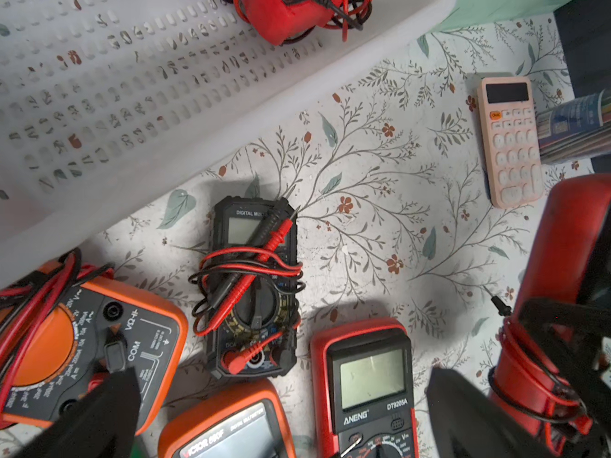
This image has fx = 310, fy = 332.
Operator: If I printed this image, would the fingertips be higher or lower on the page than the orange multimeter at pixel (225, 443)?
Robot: In the image, the fingertips appear higher than the orange multimeter at pixel (225, 443).
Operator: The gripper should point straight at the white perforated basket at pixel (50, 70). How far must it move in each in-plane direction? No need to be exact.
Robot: Lining the jaws up with the white perforated basket requires a translation of 16 cm left and 7 cm up.
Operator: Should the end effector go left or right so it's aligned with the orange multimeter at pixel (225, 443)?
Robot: Aligning the TCP with the orange multimeter at pixel (225, 443) requires a shift to the left.
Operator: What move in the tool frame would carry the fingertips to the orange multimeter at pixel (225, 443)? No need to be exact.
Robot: Measured from the fingertips in the tool frame, the orange multimeter at pixel (225, 443) lies 3 cm left, 12 cm down and 5 cm forward.
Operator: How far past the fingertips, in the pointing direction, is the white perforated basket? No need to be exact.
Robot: For the fingertips to be even with the white perforated basket, the arm must advance 17 cm.
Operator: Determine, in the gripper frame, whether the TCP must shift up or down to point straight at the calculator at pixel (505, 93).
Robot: For pointing at the calculator at pixel (505, 93), the required vertical shift in the end effector's frame is up.
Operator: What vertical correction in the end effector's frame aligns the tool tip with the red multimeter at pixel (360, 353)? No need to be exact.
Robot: In the gripper frame, the vertical correction needed to align with the red multimeter at pixel (360, 353) is 11 cm down.
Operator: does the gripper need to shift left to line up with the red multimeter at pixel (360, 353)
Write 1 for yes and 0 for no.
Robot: 0
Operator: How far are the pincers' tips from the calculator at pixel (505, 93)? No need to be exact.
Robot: The gap between the jaw tips and the calculator is about 41 cm.
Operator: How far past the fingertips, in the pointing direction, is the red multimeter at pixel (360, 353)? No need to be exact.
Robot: Moving straight along its axis, the tool tip reaches the level of the red multimeter at pixel (360, 353) after 11 cm.
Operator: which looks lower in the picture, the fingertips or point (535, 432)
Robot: In the picture, point (535, 432) appears lower than the fingertips.
